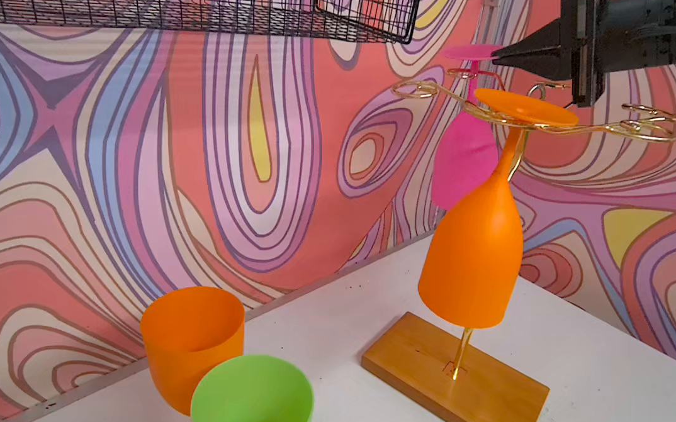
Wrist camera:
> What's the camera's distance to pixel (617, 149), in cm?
I'd estimate 67.5 centimeters.
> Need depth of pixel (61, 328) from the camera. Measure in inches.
Close to 18.8 inches.
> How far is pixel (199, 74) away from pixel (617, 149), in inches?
I get 24.8 inches.
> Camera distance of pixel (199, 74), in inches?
Somewhere near 19.8 inches.
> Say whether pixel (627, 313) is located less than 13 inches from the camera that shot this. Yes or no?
No.
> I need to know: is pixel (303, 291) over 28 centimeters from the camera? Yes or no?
Yes.
